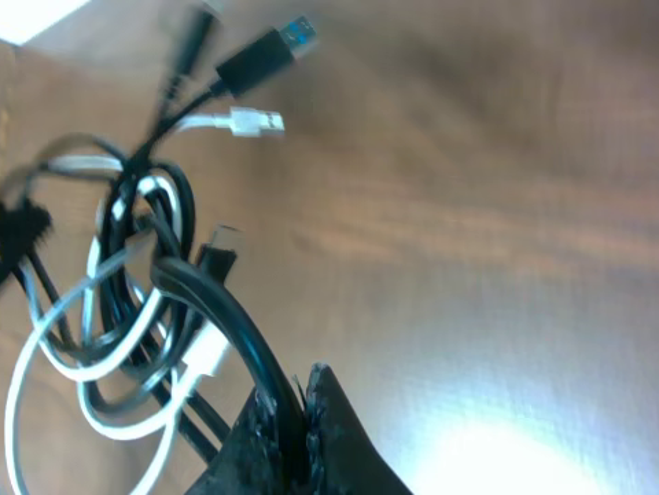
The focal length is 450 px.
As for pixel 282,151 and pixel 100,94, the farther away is pixel 100,94.
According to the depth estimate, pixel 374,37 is 0.331 m from the camera.
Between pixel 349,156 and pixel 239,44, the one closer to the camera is pixel 349,156.
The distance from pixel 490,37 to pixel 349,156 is 0.117 m.
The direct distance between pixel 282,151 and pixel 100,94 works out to 0.358 m.
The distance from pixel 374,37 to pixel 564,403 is 0.267 m.
